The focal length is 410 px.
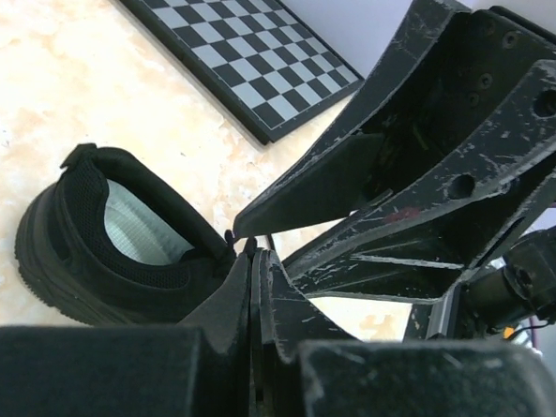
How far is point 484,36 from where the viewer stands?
145 mm

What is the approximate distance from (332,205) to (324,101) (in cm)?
43.7

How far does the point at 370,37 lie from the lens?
0.689 m

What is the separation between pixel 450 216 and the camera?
16.2 cm

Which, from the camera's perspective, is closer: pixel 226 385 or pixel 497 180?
pixel 226 385

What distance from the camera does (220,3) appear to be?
1.967 ft

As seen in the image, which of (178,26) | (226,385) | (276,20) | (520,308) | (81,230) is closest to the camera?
(226,385)

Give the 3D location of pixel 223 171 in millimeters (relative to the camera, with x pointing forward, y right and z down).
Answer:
(434, -59, -39)

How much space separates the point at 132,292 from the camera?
0.747 ft

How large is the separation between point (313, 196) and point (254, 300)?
0.289ft

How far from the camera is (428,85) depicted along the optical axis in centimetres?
16.2

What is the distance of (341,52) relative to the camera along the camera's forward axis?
72.2 cm

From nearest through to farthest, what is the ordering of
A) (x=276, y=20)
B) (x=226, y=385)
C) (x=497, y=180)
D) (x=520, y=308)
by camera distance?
(x=226, y=385), (x=497, y=180), (x=520, y=308), (x=276, y=20)

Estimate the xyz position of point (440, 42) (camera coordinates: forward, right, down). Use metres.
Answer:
(0.149, 0.058, -0.060)

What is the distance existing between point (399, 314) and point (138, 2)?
19.16 inches

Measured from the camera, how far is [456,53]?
0.155 meters

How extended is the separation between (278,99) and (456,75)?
15.42 inches

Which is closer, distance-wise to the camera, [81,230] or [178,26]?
[81,230]

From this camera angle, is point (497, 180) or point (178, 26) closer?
point (497, 180)

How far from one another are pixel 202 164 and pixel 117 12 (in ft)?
0.795

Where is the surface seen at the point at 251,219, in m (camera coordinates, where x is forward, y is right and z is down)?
(0.171, -0.011, 0.005)

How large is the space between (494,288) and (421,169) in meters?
0.377

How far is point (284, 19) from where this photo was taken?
685mm
